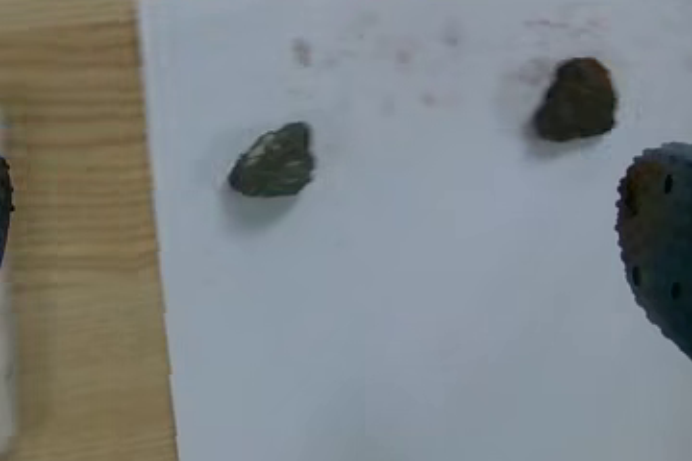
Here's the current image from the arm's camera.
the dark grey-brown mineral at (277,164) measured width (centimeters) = 2.4
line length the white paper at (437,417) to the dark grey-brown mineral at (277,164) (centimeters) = 9.3
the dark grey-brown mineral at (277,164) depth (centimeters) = 22.0
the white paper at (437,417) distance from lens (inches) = 9.1
